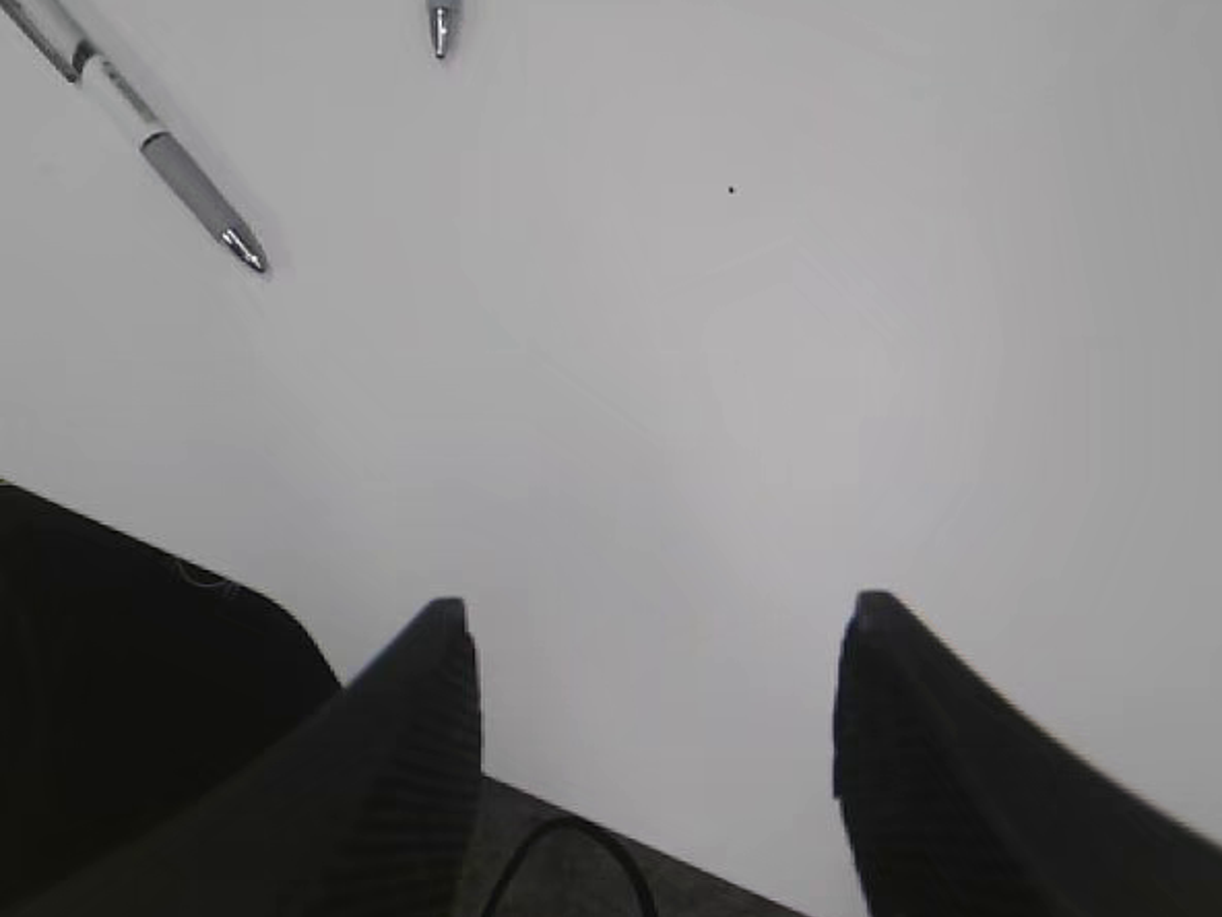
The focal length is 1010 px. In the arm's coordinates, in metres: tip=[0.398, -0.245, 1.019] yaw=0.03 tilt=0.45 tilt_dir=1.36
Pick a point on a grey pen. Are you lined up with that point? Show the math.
Grey pen: at (29, 1)
Where the gripper would land: (568, 489)
Gap right in the image ≈ -0.180 m
Gap up in the image ≈ 0.168 m
Image right, in the arm's axes = (cos(yaw), sin(yaw)) = (cos(0.03), sin(0.03)) = (1.000, 0.030)
Image up, in the arm's axes = (-sin(yaw), cos(yaw)) = (-0.030, 1.000)
Move = gap right · image right + gap up · image up = -0.180 · (1.000, 0.030) + 0.168 · (-0.030, 1.000) = (-0.185, 0.163) m
Target = tip + move = (0.398, -0.245) + (-0.185, 0.163) = (0.213, -0.082) m
Length of the move = √((-0.185)² + 0.163²) = 0.247 m
Lined up (within 0.02 m)? 0.247 ≥ 0.02, so no
